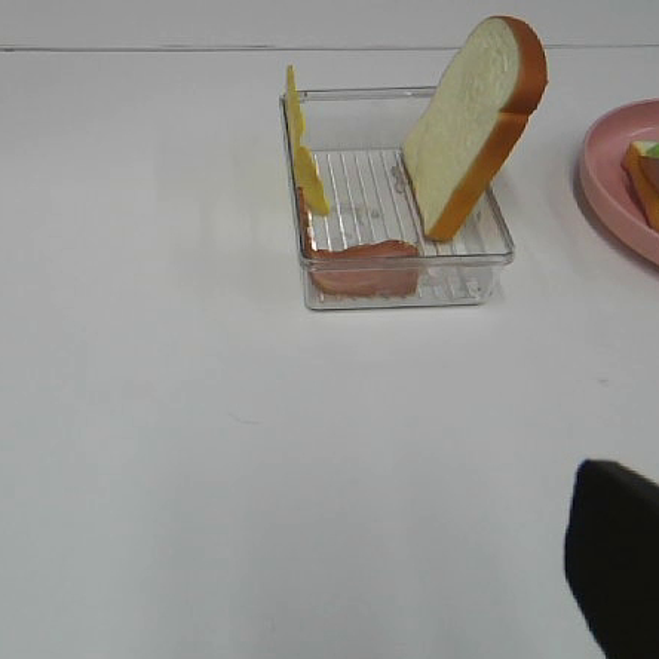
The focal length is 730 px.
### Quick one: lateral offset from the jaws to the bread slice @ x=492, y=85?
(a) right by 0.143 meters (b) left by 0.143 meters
(a)

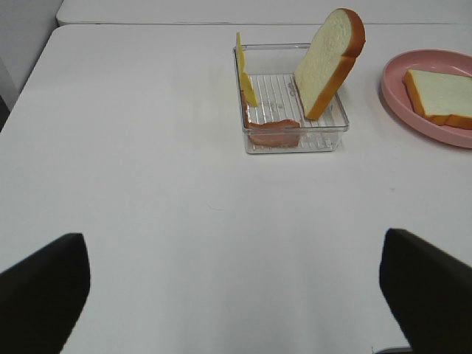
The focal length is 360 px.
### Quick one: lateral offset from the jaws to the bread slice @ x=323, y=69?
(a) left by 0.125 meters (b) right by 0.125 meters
(b)

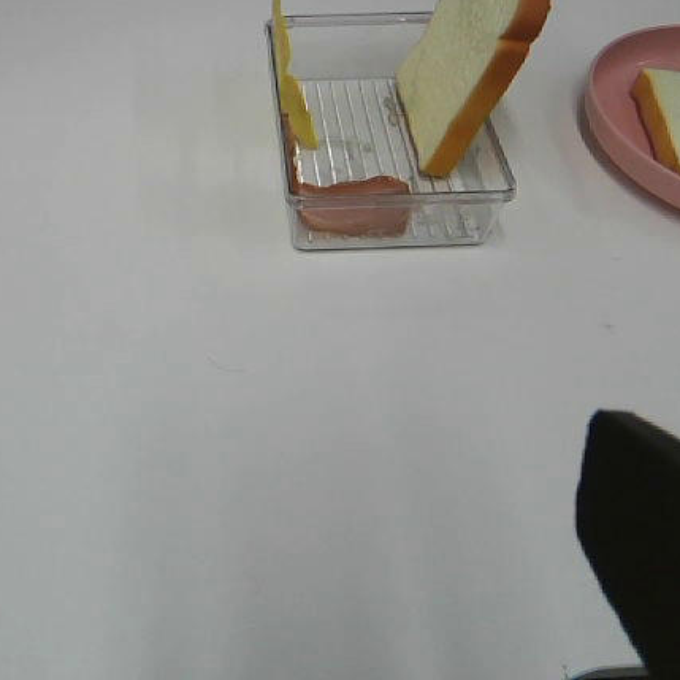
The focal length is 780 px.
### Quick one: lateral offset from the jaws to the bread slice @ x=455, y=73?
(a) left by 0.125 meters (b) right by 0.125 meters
(b)

